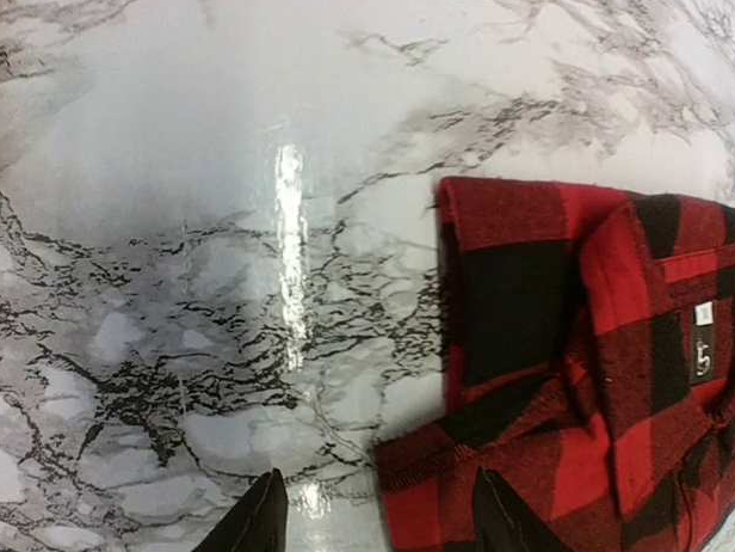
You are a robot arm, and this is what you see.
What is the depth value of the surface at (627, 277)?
11 cm
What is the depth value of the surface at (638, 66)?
16 cm
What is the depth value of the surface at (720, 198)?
18 cm
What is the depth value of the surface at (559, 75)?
14 cm
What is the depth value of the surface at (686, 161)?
17 cm
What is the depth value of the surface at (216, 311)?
10 cm
